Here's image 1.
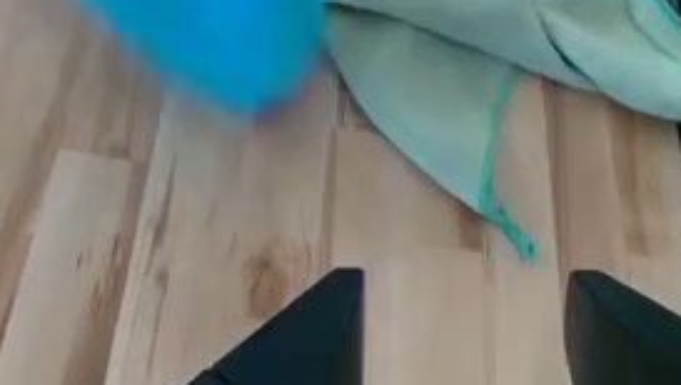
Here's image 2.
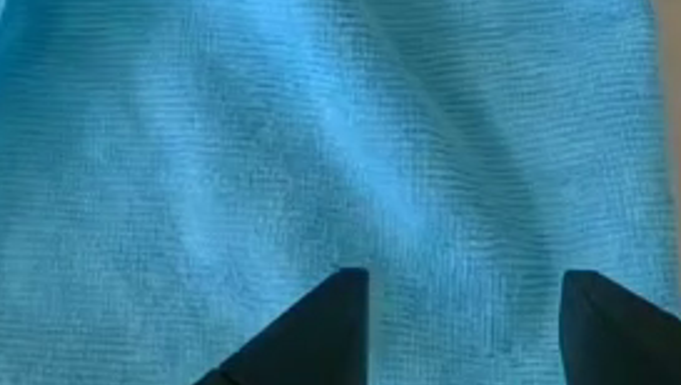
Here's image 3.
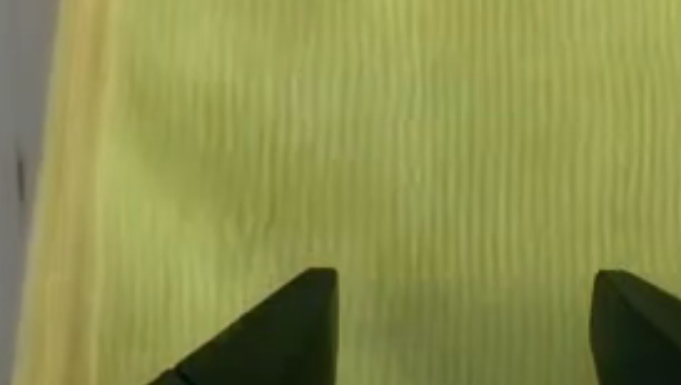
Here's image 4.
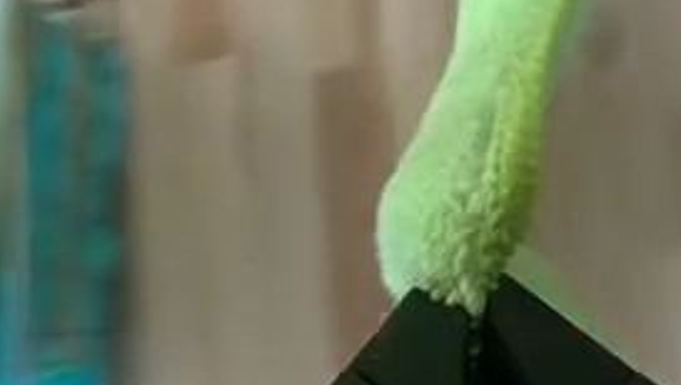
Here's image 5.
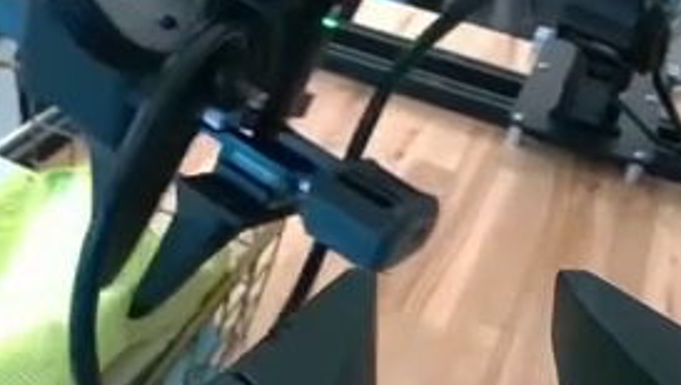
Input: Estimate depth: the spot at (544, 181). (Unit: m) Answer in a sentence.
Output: The distance from the camera to the spot at (544, 181) is 0.667 m.
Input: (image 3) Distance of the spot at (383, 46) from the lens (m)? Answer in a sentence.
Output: The range from the camera to the spot at (383, 46) is 0.124 m.
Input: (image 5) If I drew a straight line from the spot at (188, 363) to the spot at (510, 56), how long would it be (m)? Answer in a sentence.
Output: In the real scene, the spot at (188, 363) and the spot at (510, 56) are separated by 0.550 m, point to point.
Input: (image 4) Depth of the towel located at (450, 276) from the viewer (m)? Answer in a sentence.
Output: The towel located at (450, 276) sits 0.100 m from the camera.
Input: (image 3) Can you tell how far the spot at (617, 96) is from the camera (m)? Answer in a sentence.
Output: The range from the camera to the spot at (617, 96) is 0.120 m.
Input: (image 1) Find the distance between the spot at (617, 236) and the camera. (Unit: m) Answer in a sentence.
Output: Along the camera's viewing axis, the spot at (617, 236) is 0.454 m out.
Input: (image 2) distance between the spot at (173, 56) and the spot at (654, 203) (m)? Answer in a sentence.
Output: The estimated distance from the spot at (654, 203) to the spot at (173, 56) is 0.124 m.
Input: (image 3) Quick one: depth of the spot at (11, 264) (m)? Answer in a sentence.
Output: Judging by eye, the spot at (11, 264) is 0.130 m from the camera.
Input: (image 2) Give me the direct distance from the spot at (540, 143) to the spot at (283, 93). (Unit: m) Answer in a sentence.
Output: As the crow flies, the spot at (540, 143) to the spot at (283, 93) is 0.065 m.
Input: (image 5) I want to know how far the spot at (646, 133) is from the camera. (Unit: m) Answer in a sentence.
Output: The camera's distance to the spot at (646, 133) comes out to 0.686 m.
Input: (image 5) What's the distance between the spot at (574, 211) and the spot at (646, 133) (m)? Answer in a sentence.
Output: The actual distance between the spot at (574, 211) and the spot at (646, 133) is close to 0.115 m.
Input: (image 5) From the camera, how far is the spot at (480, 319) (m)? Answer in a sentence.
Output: Measured from the camera, the spot at (480, 319) is 0.531 m away.
